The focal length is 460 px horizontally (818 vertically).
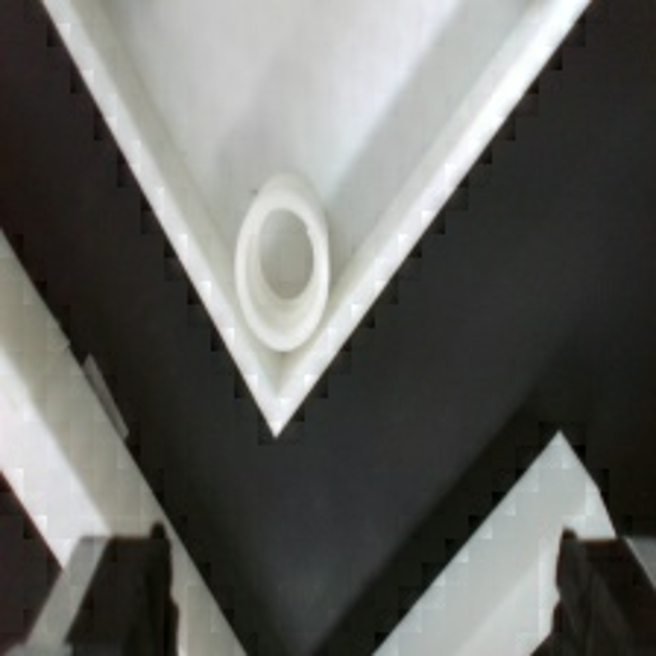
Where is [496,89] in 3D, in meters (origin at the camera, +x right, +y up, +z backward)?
(0.058, 0.047, -0.166)

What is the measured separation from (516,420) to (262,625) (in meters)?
0.130

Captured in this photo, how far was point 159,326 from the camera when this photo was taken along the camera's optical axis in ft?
0.639

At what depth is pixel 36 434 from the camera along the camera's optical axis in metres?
0.172

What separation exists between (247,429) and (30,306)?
0.090 meters

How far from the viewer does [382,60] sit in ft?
0.593

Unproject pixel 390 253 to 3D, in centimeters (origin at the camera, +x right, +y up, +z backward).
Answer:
(2.2, 1.5, -17.1)

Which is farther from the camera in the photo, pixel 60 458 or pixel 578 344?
pixel 578 344

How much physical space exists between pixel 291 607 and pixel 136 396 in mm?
89

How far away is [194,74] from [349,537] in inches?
5.15

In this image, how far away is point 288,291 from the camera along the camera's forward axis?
0.193 meters

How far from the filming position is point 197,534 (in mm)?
211

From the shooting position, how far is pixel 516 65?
0.165 metres

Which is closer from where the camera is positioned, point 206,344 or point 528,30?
point 528,30

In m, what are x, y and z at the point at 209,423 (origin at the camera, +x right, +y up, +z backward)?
(-0.054, -0.025, -0.203)

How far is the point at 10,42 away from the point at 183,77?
0.065 meters

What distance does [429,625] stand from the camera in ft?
0.701

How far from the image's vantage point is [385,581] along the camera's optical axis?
21.9 centimetres

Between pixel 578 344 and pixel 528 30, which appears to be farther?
pixel 578 344

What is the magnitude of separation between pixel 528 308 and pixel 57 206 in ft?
0.644

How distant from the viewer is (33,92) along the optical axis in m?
0.178
